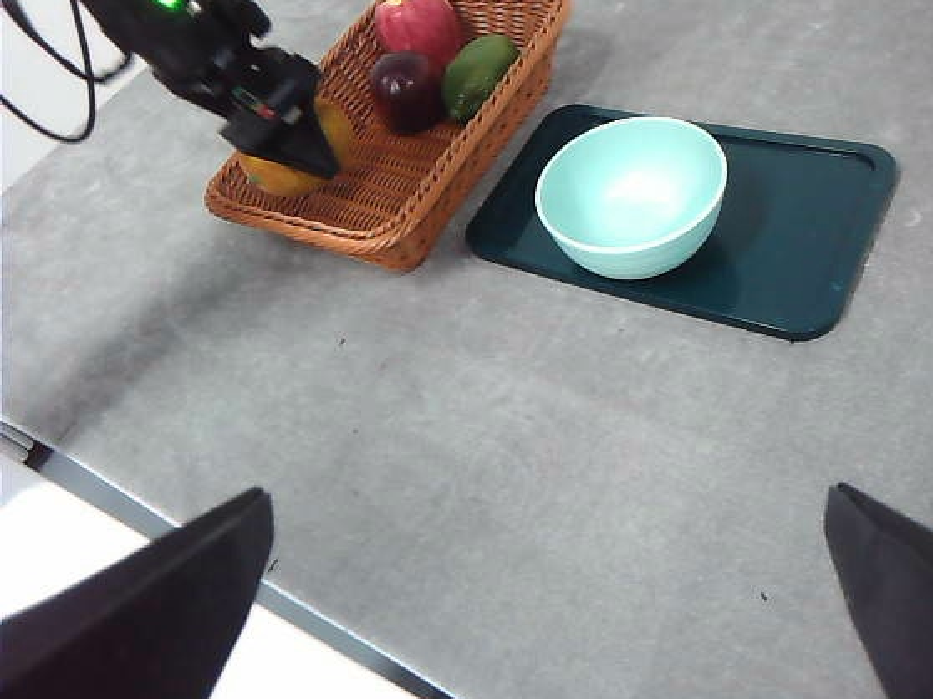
**Question:** The dark tray @ <774, 271>: left or right of the hand?
**Answer:** right

**Question:** How far in the gripper's pointing direction does the brown wicker basket @ <428, 184> lie beyond the fingertips? (in inches)
**Answer:** approx. 16.0 inches

**Question:** What's the distance to the dark tray @ <774, 271> from the camera position? (in inches)
**Answer:** approx. 18.6 inches

**Question:** After going 40 inches forward, am I still short of the bowl @ <629, 196>? (Y/N)
**Answer:** N

**Question:** Would you need to slide right to line up with the bowl @ <629, 196>? (Y/N)
**Answer:** Y

**Question:** How far to the left or right of where the gripper is pointing is the brown wicker basket @ <428, 184>? (in inches)
**Answer:** 3.2 inches left

